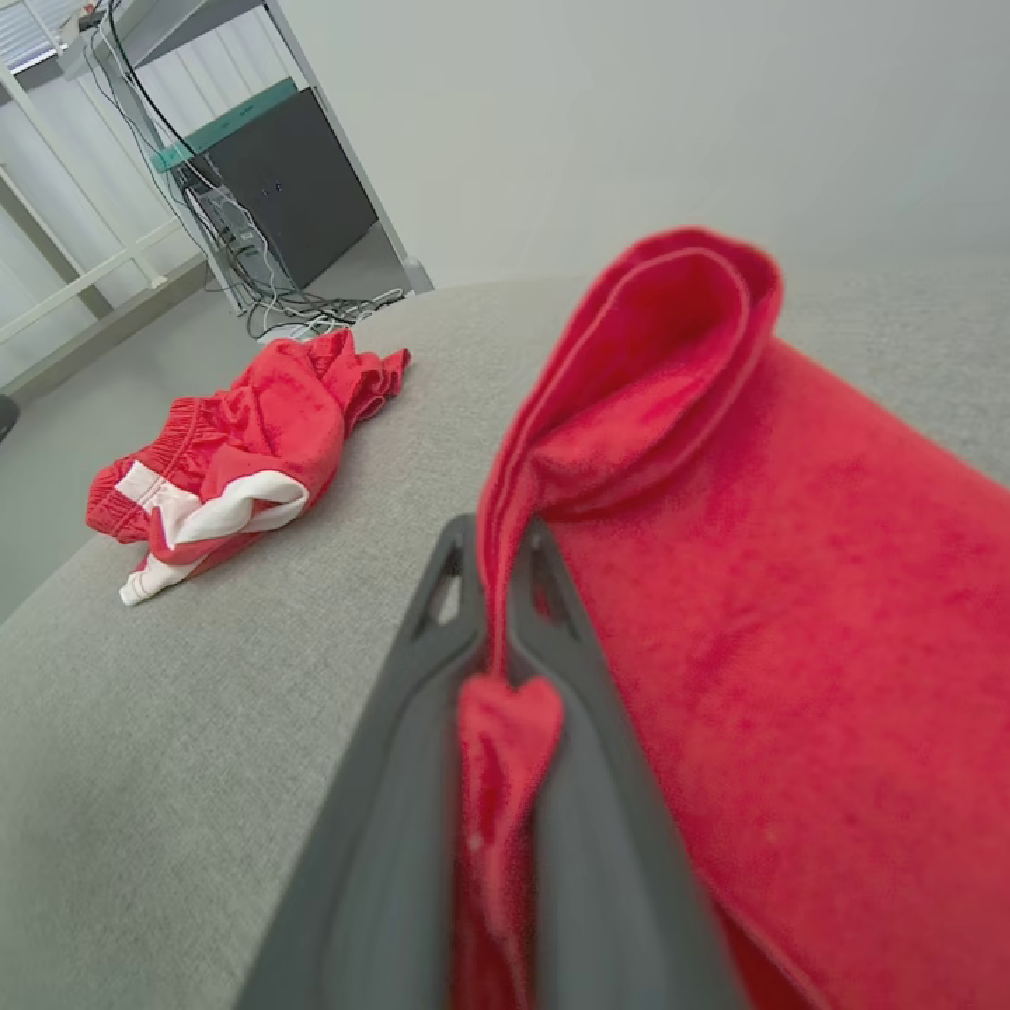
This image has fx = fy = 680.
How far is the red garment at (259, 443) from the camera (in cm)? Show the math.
Actual size ≈ 19.7 cm
Edges: (112, 535), (407, 353)
Apparent size = √((407 - 112)² + (535 - 353)²) = 347 px
Depth = focal length × actual size / apparent size = 680 × 19.7 / 347 = 38.6 cm
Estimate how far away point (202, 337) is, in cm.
230.0
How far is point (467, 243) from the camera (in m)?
0.959
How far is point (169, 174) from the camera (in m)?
1.891
